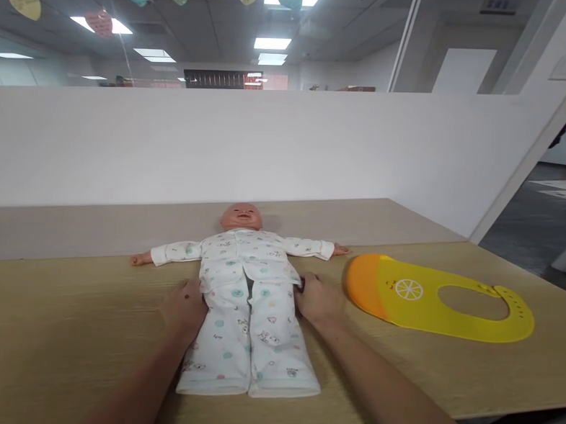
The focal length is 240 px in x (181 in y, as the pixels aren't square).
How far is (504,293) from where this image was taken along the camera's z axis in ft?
1.631

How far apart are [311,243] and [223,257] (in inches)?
8.86

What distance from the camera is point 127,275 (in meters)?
0.484

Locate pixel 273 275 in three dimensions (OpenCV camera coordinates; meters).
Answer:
(-0.017, 0.147, 0.405)

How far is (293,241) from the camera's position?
584 mm

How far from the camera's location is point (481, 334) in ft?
1.308

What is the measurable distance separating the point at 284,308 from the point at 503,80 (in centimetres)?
124.0

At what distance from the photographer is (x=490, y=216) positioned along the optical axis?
3.908 ft

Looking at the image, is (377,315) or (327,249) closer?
(377,315)

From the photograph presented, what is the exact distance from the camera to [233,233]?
1.770 ft

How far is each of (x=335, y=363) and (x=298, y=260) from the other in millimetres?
265

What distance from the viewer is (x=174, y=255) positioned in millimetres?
519

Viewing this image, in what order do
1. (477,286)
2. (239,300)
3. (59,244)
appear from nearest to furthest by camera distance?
(239,300)
(477,286)
(59,244)

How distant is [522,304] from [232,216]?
0.610 m

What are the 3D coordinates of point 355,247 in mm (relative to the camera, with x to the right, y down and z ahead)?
(181, 122, 625)

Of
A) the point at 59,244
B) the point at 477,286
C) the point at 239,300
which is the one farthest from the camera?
the point at 59,244

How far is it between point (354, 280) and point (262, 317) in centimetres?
22.9

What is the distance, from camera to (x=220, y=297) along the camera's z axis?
1.210ft

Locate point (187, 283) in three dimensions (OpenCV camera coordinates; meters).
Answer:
(-0.164, 0.163, 0.386)

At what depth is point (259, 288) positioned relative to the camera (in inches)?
15.23

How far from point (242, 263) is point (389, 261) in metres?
0.350

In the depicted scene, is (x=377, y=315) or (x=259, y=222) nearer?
(x=377, y=315)

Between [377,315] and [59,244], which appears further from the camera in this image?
[59,244]
